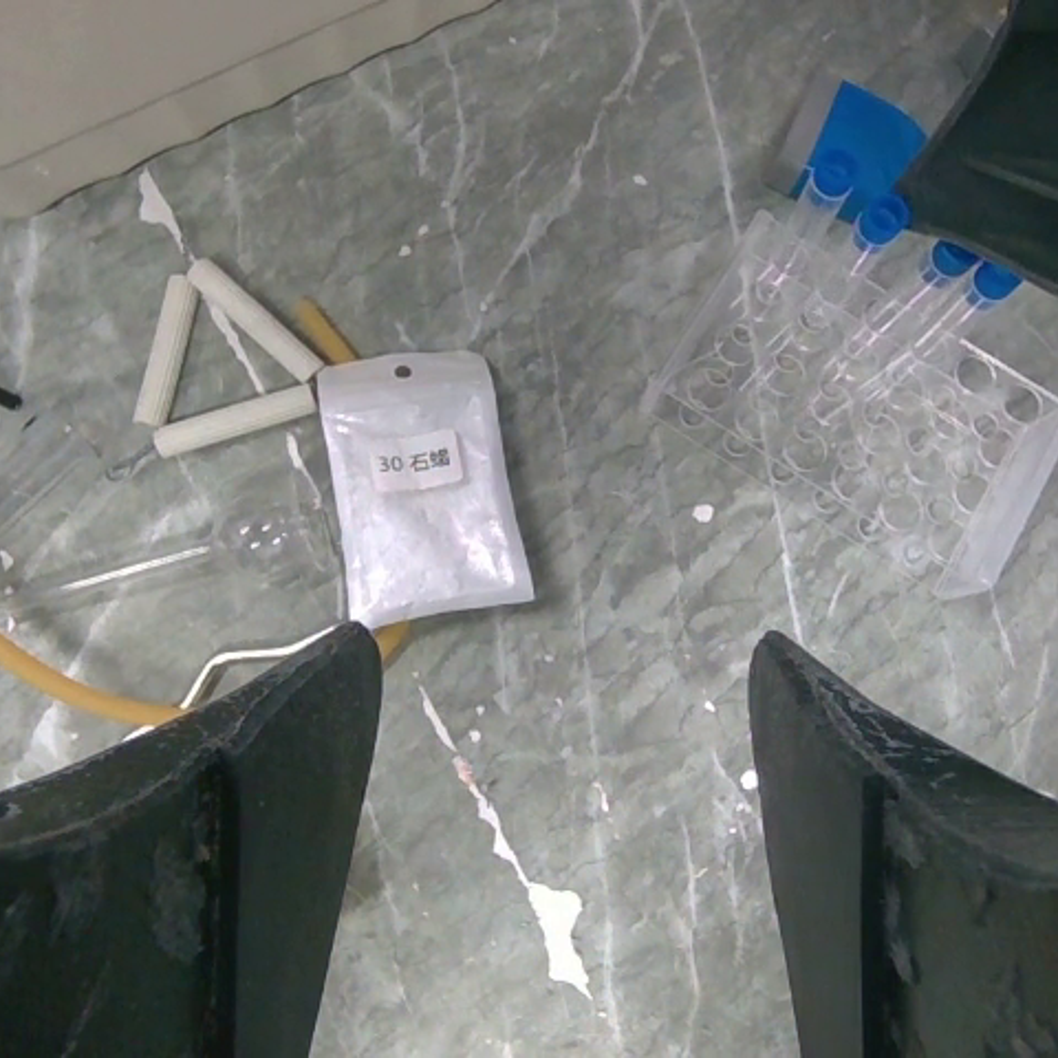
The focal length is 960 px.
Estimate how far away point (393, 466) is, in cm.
31.7
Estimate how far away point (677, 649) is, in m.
0.34
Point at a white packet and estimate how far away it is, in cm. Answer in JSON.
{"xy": [406, 402], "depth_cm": 32.6}
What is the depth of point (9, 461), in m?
0.32
